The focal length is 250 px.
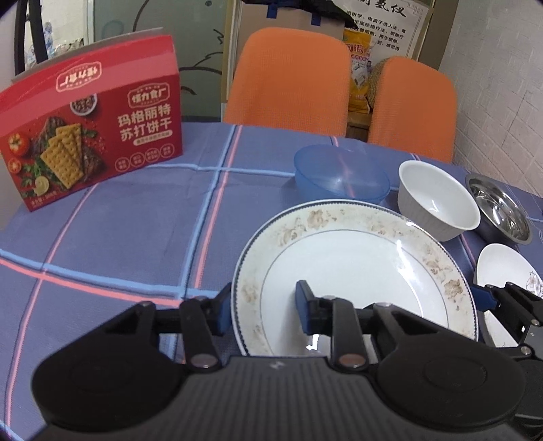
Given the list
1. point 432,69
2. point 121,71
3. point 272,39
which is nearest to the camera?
point 121,71

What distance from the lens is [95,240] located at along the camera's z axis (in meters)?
0.19

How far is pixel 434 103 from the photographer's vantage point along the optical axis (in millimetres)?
702

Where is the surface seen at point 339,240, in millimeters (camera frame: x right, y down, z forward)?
(45, 11, 190)

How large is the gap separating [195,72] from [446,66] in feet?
4.21

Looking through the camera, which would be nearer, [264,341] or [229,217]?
[264,341]

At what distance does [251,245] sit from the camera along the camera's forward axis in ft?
0.49

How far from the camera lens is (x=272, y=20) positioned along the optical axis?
726 mm

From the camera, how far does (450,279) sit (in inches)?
6.21

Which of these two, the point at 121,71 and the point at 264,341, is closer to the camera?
the point at 264,341

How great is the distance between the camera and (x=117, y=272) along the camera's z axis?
0.17 meters

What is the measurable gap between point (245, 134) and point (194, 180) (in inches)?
4.90

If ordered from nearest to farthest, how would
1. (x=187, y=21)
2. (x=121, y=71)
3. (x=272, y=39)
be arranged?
(x=121, y=71) < (x=272, y=39) < (x=187, y=21)

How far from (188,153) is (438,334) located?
0.31 meters

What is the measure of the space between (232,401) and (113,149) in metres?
0.28

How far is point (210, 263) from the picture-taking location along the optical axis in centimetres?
19.6

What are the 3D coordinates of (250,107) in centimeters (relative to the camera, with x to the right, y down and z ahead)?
(-9.2, -35.9, 70.8)

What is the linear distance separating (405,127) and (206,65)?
98.0cm

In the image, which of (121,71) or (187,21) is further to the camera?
(187,21)

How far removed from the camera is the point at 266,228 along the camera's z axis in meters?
0.16

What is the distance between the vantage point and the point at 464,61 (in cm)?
72.9

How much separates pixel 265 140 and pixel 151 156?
15.4 centimetres

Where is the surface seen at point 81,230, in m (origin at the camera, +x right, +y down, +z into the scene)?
(-0.197, 0.005, 0.192)
